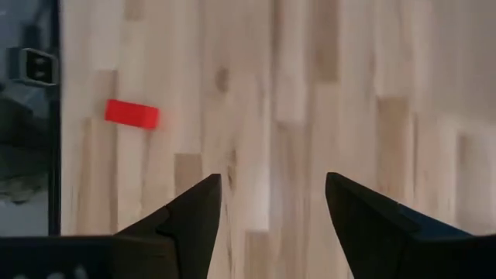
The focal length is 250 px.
the red block side-to-side offset - 17.5 cm to the left.
